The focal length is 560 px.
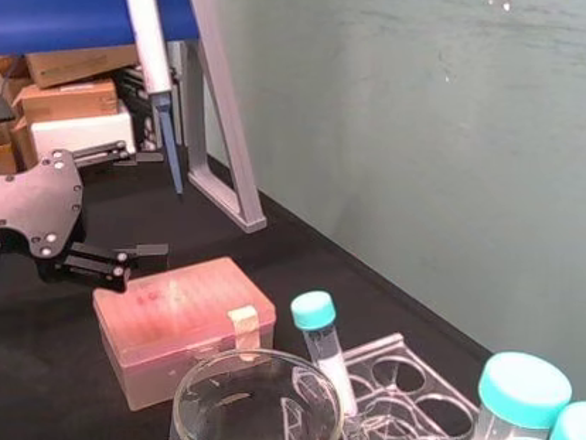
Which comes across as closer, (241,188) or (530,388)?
(530,388)

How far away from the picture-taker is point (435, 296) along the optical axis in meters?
1.031

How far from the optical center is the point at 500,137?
0.830m

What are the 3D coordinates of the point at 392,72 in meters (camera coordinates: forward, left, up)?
(0.974, -0.167, 0.249)

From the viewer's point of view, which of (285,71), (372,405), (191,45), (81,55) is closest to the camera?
(372,405)

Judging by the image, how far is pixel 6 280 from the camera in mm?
501

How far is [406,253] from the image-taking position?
106.7 cm

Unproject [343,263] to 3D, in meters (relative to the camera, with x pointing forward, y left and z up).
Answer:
(0.564, -0.049, -0.044)

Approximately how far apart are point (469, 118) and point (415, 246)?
26.7cm

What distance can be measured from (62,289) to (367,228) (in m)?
0.746

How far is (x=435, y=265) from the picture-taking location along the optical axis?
1007mm

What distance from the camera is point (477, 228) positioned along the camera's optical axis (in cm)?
90.6

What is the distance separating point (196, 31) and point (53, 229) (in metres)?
0.298

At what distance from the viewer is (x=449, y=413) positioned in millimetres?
398

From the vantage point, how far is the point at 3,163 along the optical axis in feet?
5.746

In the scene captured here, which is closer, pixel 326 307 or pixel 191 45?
pixel 326 307

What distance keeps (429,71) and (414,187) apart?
0.200 meters

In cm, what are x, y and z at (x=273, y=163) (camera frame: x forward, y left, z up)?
(140.1, 5.0, 14.1)

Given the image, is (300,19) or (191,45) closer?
(191,45)

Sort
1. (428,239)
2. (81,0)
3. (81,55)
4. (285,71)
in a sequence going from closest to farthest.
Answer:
1. (81,0)
2. (428,239)
3. (285,71)
4. (81,55)

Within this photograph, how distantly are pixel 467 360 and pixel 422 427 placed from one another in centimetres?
13.4

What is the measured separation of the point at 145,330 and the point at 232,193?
0.311 metres

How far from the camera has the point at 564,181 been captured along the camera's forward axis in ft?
2.512
